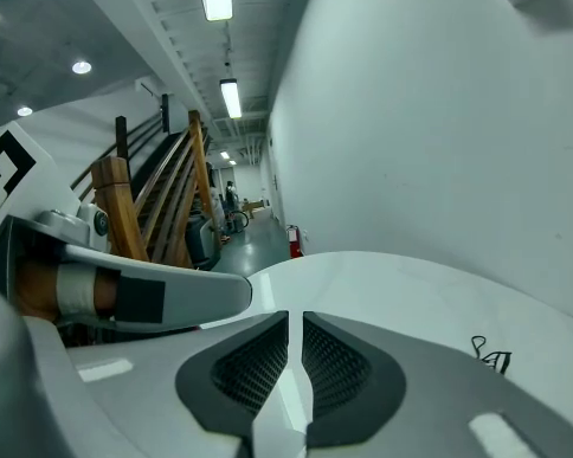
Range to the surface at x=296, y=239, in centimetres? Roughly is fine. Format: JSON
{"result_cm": 205}

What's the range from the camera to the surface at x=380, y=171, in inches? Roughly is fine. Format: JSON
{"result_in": 22}

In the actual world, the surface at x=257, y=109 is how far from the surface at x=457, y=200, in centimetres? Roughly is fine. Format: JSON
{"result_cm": 349}

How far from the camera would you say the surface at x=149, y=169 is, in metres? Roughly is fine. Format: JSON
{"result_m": 2.87}

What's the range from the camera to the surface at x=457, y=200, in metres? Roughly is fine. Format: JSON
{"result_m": 0.30}

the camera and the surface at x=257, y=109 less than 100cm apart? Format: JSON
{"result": false}

